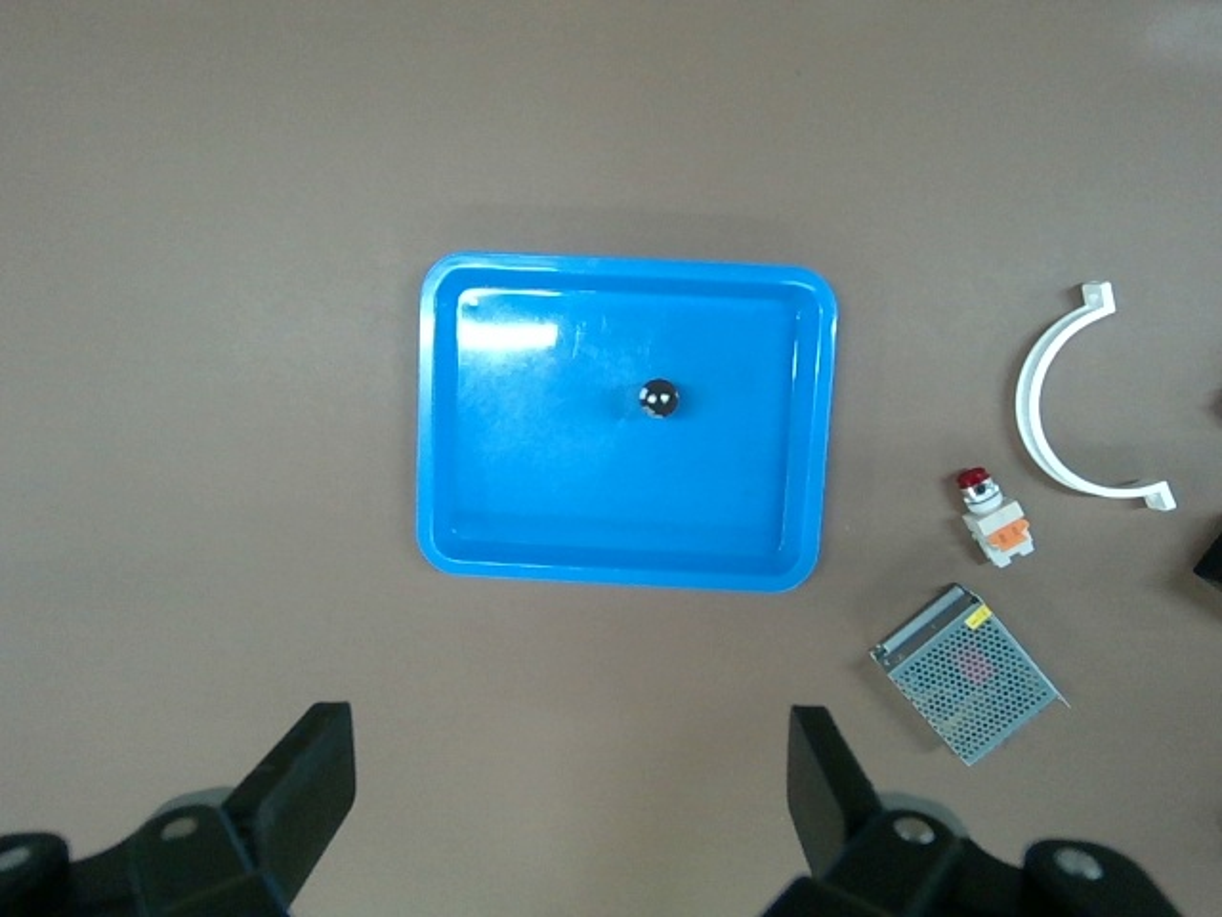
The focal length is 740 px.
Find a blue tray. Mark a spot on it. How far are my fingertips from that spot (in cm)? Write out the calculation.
Where the fingertips would meet: at (570, 746), depth: about 16.4 cm
Blue tray: at (554, 478), depth: about 63.8 cm
Ahead = object depth - fingertip depth = 63.8 - 16.4 = 47.4 cm
Right of the fingertips: about -4.3 cm
Down from the fingertips: about -5.2 cm
Distance = sqrt(ahead^2 + right^2 + down^2) = sqrt(47.4^2 + (-4.3)^2 + (-5.2)^2) = 47.9 cm
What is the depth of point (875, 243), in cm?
61.1
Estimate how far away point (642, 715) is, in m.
0.664
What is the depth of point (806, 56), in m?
0.594
